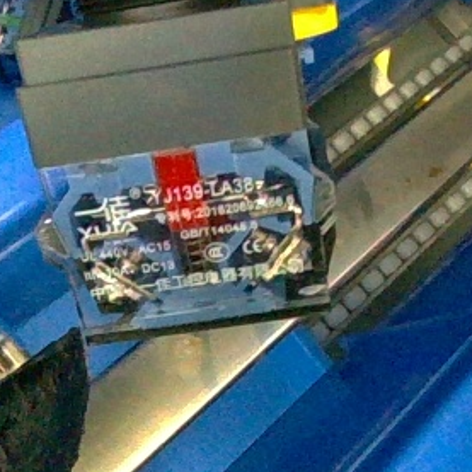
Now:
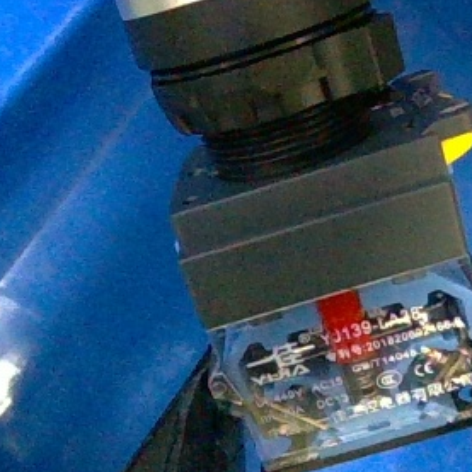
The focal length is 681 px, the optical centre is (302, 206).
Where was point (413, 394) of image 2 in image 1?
moved
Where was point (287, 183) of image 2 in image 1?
moved
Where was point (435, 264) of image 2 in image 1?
moved
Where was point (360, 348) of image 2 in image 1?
moved
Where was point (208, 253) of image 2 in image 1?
moved
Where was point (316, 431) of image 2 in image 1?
moved
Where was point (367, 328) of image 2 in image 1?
moved
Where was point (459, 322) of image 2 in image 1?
moved
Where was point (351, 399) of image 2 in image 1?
moved
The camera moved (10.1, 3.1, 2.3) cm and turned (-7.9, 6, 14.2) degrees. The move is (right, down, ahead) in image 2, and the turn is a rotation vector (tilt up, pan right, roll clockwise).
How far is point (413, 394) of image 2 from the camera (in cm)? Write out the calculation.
Same point in image 1: it moved, so can't triangulate
Depth by eye ≈ 8.4 cm
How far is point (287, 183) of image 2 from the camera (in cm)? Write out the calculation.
Same point in image 1: it moved, so can't triangulate
Depth by eye ≈ 7.6 cm
